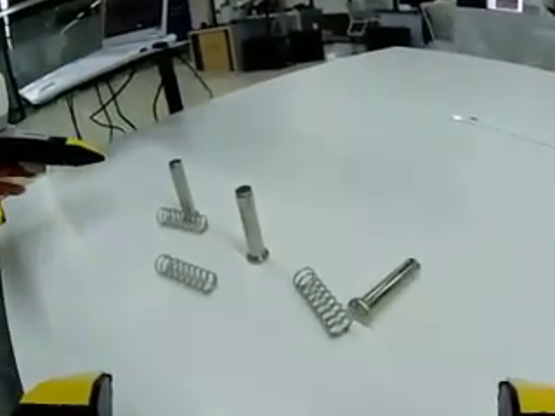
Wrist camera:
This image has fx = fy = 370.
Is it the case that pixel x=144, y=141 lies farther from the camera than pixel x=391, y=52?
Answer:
no
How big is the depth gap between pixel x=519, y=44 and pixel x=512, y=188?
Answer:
72.7cm
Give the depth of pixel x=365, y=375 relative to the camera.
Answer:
17.7cm
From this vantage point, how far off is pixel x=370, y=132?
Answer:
46.4cm
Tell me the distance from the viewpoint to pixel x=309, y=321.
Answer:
21.6cm
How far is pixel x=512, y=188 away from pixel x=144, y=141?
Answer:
52.8cm
